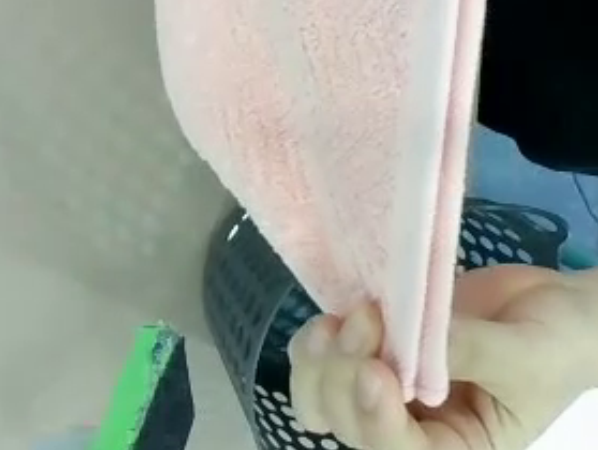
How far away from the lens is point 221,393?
0.685m

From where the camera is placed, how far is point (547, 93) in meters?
0.673

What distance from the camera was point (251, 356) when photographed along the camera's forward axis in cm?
49.4

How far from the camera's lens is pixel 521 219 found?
0.484m

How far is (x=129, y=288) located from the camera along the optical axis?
62.2cm

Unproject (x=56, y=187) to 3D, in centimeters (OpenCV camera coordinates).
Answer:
(-18.6, -2.6, 57.6)

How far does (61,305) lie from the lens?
60.5cm

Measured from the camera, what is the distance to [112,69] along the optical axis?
0.565 m

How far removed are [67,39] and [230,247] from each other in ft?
0.664

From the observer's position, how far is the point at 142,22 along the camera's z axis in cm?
56.3

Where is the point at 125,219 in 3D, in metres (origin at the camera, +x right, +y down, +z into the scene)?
(-0.138, -0.003, 0.605)

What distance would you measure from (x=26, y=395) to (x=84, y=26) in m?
0.303

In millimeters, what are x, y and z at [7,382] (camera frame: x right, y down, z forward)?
(-242, 133, 605)

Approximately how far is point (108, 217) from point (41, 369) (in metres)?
0.142

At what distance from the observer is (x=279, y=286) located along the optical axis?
50.7 cm
